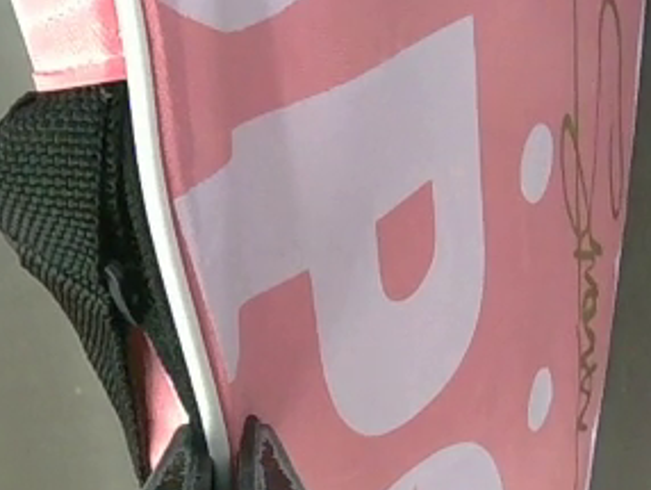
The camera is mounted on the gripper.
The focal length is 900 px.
Question: Pick the farther one: pixel (240, 112) or pixel (55, 475).
A. pixel (55, 475) B. pixel (240, 112)
Answer: A. pixel (55, 475)

Question: If I'm looking through this camera, how far away is pixel (322, 147)?
A. 7.9 centimetres B. 15.9 centimetres
Answer: B. 15.9 centimetres

Question: Estimate the distance that separates pixel (55, 475) and pixel (240, 112).
A. 13.9 centimetres B. 25.5 centimetres C. 7.6 centimetres D. 46.7 centimetres
Answer: D. 46.7 centimetres

